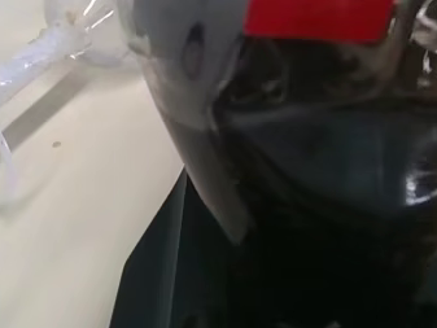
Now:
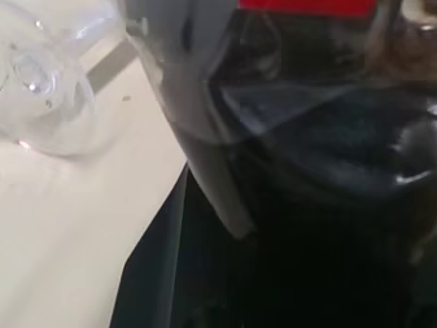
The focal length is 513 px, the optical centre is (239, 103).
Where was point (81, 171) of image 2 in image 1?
[0, 226]
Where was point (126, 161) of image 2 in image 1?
[49, 214]
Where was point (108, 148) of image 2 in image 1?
[32, 200]
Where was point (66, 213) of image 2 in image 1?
out of view
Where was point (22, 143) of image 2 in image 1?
out of view
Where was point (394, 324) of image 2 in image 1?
on the gripper
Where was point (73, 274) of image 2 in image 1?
out of view
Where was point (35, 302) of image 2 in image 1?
out of view
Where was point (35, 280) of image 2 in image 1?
out of view
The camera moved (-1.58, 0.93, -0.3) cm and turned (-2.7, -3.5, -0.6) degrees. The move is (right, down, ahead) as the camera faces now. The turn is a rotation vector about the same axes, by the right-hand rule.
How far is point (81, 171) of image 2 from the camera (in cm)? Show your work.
Same point in image 1: (0, 226)
Lens distortion: small
With the camera's turn undone = (0, 226) rotated by (2.7, 3.5, 0.6) degrees = (38, 196)
Parallax in x = 38 - 81 = -43 px
Pixels from centre = 38 - 239 = -201 px
Depth = (focal length · move right - pixels from centre · move ahead) / parallax = (513 · (-1.58) - (-201) · (-0.3)) / (-43) = (-810.54 - 60.3) / (-43) = -870.84 / (-43) = 20.3 cm
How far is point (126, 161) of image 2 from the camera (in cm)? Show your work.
Same point in image 1: (49, 214)
Lens distortion: small
With the camera's turn undone = (49, 214) rotated by (2.7, 3.5, 0.6) degrees = (84, 185)
Parallax in x = 84 - 126 = -42 px
Pixels from centre = 84 - 239 = -155 px
Depth = (focal length · move right - pixels from centre · move ahead) / parallax = (513 · (-1.58) - (-155) · (-0.3)) / (-42) = (-810.54 - 46.5) / (-42) = -857.04 / (-42) = 20.4 cm
